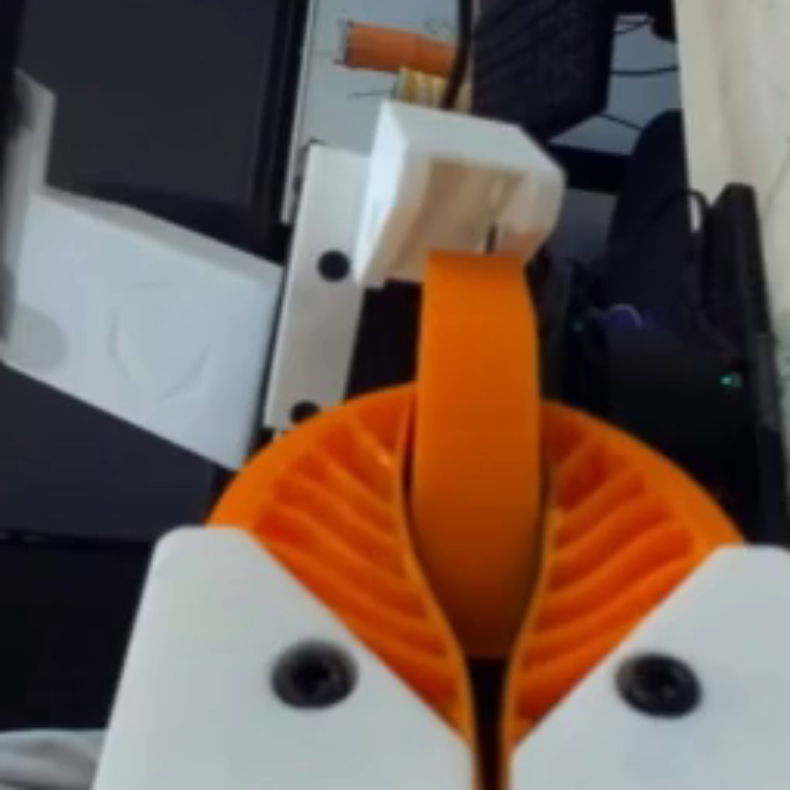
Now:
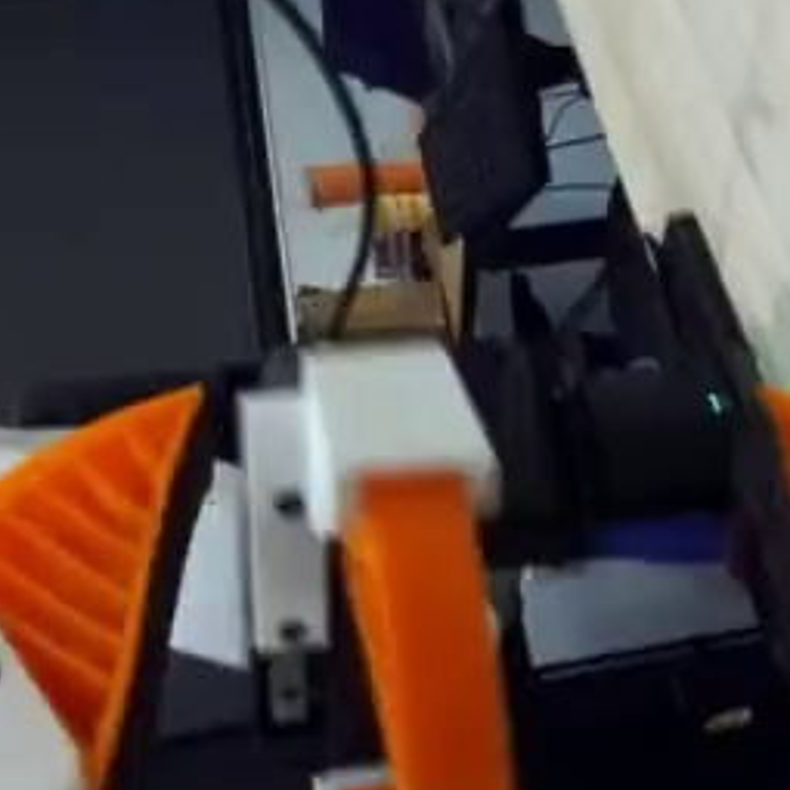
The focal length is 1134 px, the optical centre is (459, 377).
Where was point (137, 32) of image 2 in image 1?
out of view
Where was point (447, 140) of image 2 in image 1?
[508, 38]
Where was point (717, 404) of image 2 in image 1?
[729, 381]
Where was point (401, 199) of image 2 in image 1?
[431, 80]
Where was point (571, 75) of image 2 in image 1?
[655, 11]
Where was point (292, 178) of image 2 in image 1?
[327, 28]
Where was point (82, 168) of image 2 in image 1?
out of view
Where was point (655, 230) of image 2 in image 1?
[704, 190]
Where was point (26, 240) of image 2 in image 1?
[46, 19]
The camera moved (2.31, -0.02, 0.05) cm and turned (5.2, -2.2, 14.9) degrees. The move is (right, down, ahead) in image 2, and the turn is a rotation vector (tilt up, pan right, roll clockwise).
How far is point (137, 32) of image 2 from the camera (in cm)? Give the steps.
Same point in image 1: out of view, so can't triangulate
Estimated depth ≈ 221.8 cm
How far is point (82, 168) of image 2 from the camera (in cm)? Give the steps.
Same point in image 1: out of view, so can't triangulate
Estimated depth ≈ 210.6 cm
